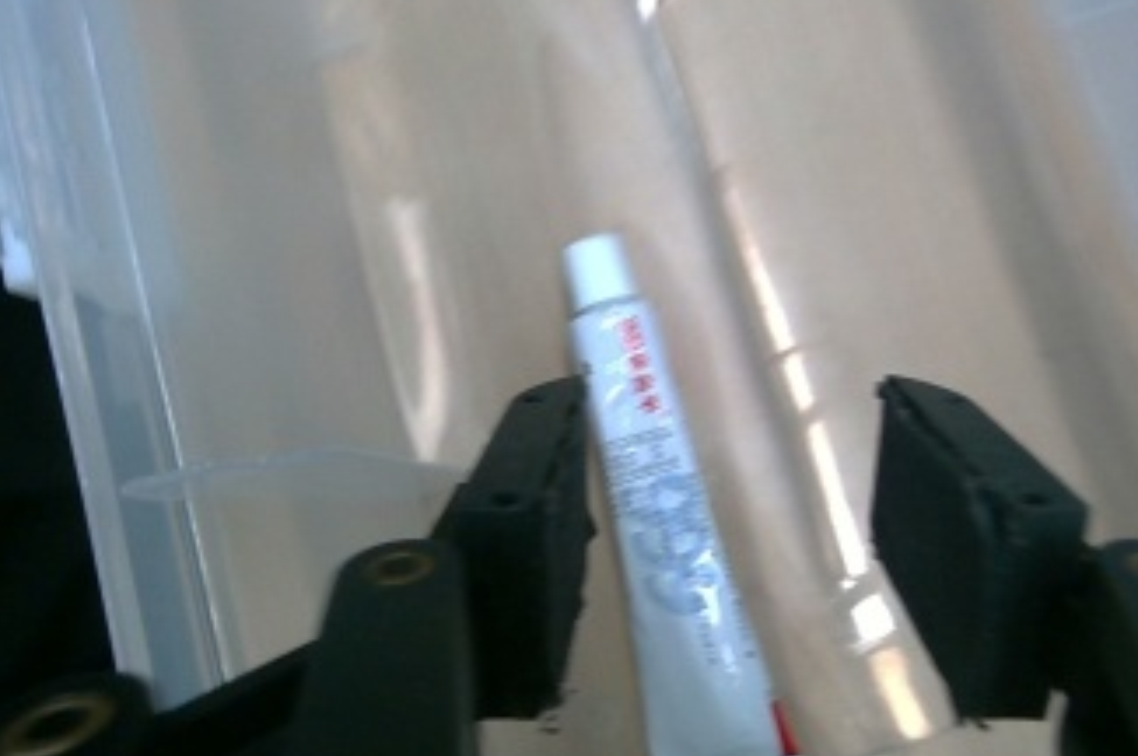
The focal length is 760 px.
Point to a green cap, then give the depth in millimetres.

not found

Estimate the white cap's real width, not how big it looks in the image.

14 mm

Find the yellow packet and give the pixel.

yellow packet not found

